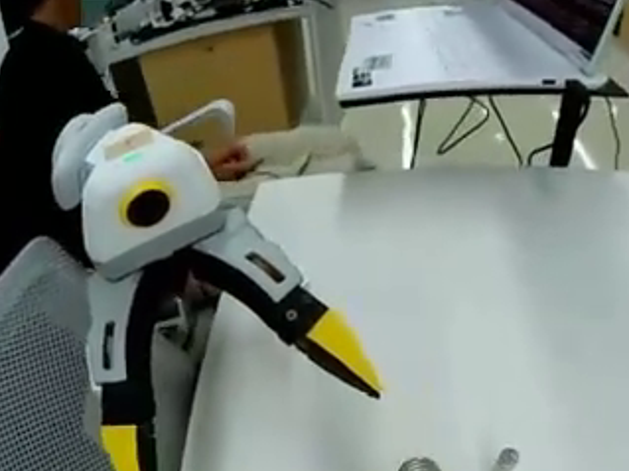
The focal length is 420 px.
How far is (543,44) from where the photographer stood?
39.4 centimetres

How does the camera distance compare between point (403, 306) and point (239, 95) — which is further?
point (239, 95)

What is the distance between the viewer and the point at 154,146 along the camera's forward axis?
0.18 m

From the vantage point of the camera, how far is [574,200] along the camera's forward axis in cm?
40.8

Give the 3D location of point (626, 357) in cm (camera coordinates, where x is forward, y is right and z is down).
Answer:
(25.2, 24.4, 9.1)

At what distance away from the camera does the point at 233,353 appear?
0.34 meters

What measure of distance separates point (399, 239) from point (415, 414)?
0.19 meters

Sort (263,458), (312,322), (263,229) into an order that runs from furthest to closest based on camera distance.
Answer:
1. (263,229)
2. (263,458)
3. (312,322)

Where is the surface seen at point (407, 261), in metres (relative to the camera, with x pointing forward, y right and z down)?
(0.379, 0.085, 0.023)

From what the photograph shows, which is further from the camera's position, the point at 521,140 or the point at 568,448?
the point at 521,140

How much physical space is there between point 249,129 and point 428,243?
6.438 feet

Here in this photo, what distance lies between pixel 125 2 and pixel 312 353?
600.8cm

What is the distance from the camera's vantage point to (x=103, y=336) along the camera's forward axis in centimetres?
19.7

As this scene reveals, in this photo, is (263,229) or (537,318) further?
(263,229)

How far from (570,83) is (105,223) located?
37.8 centimetres

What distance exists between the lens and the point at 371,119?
2.43 metres

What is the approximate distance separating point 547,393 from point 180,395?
0.948 feet

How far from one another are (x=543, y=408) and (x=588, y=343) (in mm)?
76

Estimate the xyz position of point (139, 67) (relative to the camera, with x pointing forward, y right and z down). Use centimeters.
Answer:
(214.6, -105.4, -98.6)

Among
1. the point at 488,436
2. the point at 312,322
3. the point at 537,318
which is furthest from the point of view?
the point at 537,318

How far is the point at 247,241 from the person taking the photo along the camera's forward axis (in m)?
0.23

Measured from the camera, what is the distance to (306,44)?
1850 mm

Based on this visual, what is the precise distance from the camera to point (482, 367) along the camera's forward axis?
279 millimetres
